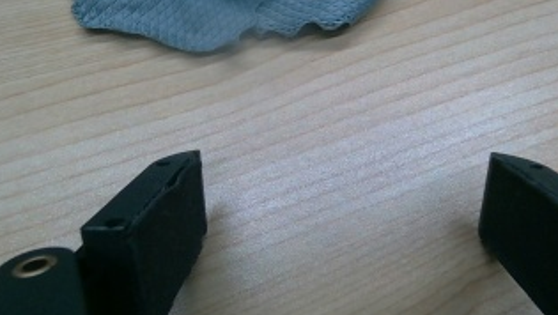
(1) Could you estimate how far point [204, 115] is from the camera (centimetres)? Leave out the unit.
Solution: 12.3
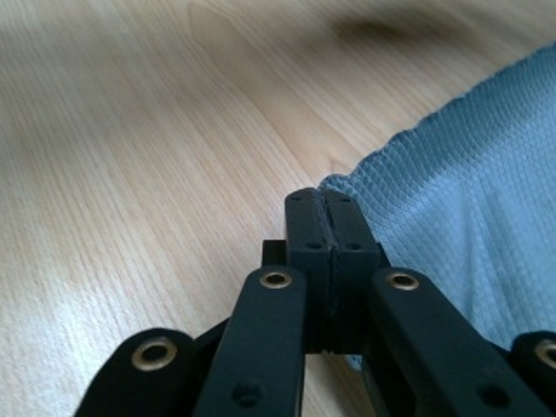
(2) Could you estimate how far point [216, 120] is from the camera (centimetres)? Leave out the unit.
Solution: 16.0
